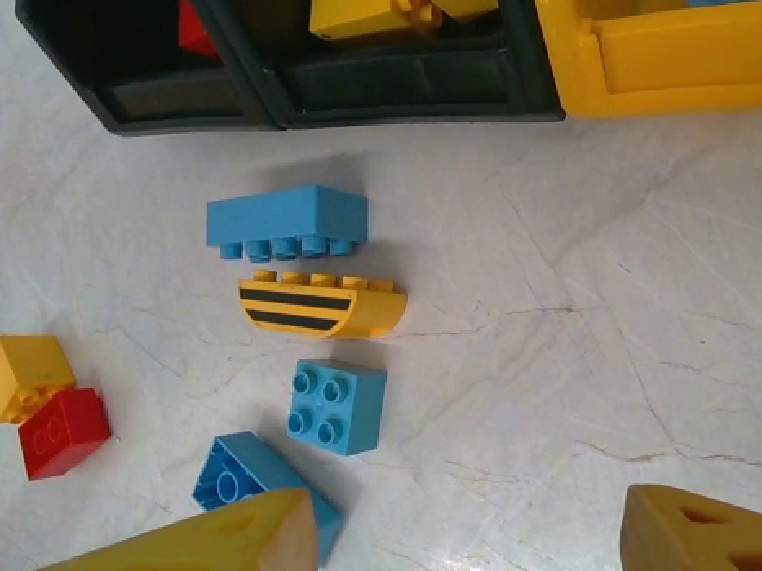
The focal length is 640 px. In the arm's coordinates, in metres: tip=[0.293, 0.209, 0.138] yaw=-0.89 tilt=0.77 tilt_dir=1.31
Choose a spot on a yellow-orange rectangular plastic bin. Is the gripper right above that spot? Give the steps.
Yellow-orange rectangular plastic bin: pixel (725, 49)
Where the gripper would land: (663, 438)
Offset right in the image ≈ 0.031 m
Offset up in the image ≈ 0.101 m
Image right, in the arm's axes = (cos(yaw), sin(yaw)) = (cos(-0.89), sin(-0.89)) = (0.629, -0.777)
Image up, in the arm's axes = (-sin(yaw), cos(yaw)) = (0.777, 0.629)
Move = offset right · image right + offset up · image up = 0.031 · (0.629, -0.777) + 0.101 · (0.777, 0.629) = (0.098, 0.039) m
Target = tip + move = (0.293, 0.209) + (0.098, 0.039) = (0.391, 0.248) m
Length of the move = √(0.098² + 0.039²) = 0.105 m
Lined up (within 0.02 m)? 0.105 ≥ 0.02, so no
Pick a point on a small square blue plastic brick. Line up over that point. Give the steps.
Small square blue plastic brick: pixel (336, 405)
Where the gripper would land: (663, 438)
Offset right in the image ≈ -0.118 m
Offset up in the image ≈ 0.010 m
Image right, in the arm's axes = (cos(yaw), sin(yaw)) = (cos(-0.89), sin(-0.89)) = (0.629, -0.777)
Image up, in the arm's axes = (-sin(yaw), cos(yaw)) = (0.777, 0.629)
Move = offset right · image right + offset up · image up = -0.118 · (0.629, -0.777) + 0.010 · (0.777, 0.629) = (-0.066, 0.098) m
Target = tip + move = (0.293, 0.209) + (-0.066, 0.098) = (0.227, 0.307) m
Length of the move = √((-0.066)² + 0.098²) = 0.118 m
Lined up already (within 0.02 m)? 0.118 ≥ 0.02, so no
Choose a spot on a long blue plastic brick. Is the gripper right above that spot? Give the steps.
Long blue plastic brick: pixel (284, 222)
Where the gripper would land: (663, 438)
Offset right in the image ≈ -0.132 m
Offset up in the image ≈ 0.080 m
Image right, in the arm's axes = (cos(yaw), sin(yaw)) = (cos(-0.89), sin(-0.89)) = (0.629, -0.777)
Image up, in the arm's axes = (-sin(yaw), cos(yaw)) = (0.777, 0.629)
Move = offset right · image right + offset up · image up = -0.132 · (0.629, -0.777) + 0.080 · (0.777, 0.629) = (-0.021, 0.153) m
Target = tip + move = (0.293, 0.209) + (-0.021, 0.153) = (0.272, 0.362) m
Length of the move = √((-0.021)² + 0.153²) = 0.154 m
Lined up (within 0.02 m)? 0.154 ≥ 0.02, so no
